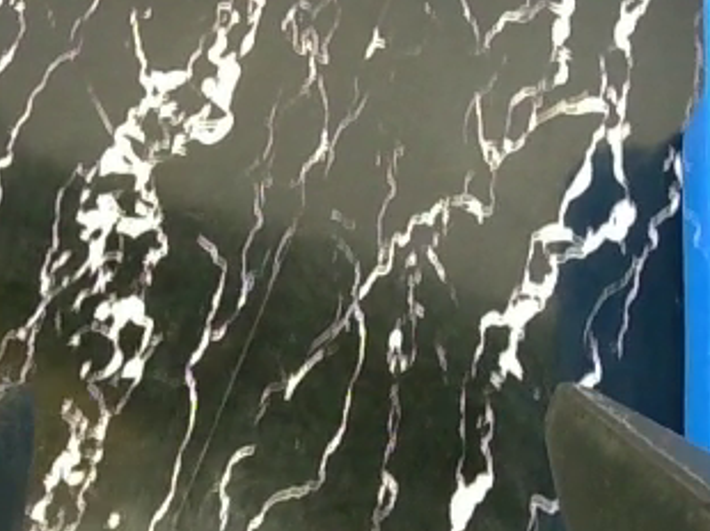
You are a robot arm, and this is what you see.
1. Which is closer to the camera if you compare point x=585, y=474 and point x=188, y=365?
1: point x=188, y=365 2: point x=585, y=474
2
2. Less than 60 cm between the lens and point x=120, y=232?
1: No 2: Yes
2
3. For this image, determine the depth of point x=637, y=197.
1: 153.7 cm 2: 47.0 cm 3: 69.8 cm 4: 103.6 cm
2
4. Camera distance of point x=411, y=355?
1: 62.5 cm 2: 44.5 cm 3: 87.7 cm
2
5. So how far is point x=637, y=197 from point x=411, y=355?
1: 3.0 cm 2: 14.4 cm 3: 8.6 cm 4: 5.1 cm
2
